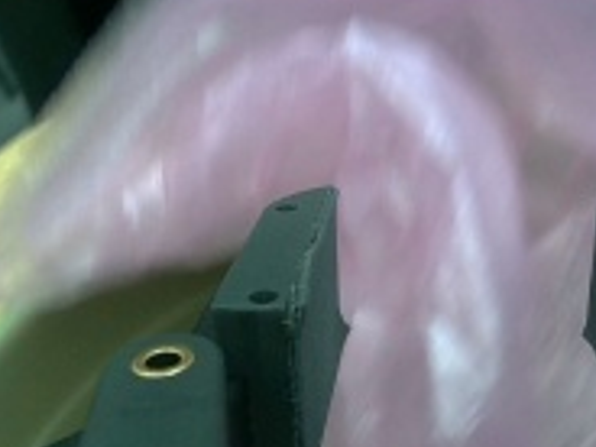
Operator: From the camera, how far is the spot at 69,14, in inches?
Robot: I'd say 60.7 inches.
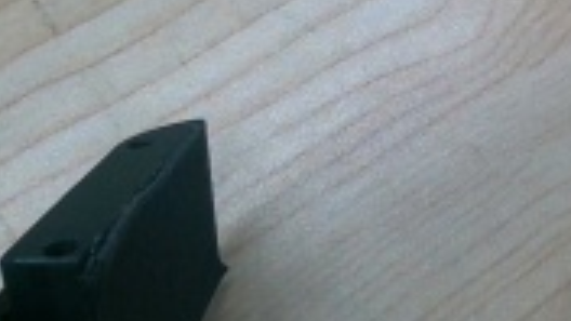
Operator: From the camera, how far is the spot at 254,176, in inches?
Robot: I'd say 4.5 inches.
